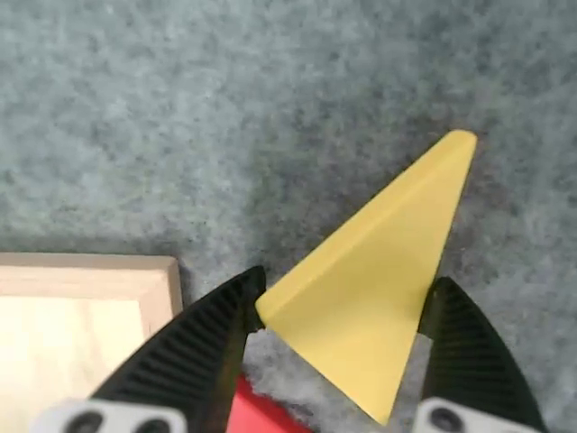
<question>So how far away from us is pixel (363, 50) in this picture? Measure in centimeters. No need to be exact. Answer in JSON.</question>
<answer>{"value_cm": 10}</answer>
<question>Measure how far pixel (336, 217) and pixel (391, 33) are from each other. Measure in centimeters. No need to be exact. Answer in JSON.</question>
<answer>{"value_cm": 5}</answer>
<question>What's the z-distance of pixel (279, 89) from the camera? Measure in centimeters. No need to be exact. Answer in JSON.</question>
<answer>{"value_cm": 11}</answer>
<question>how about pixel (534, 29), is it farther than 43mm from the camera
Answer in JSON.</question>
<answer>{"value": true}</answer>
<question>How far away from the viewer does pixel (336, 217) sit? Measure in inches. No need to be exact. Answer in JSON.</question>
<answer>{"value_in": 5}</answer>
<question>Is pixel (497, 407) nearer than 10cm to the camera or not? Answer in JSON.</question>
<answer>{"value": true}</answer>
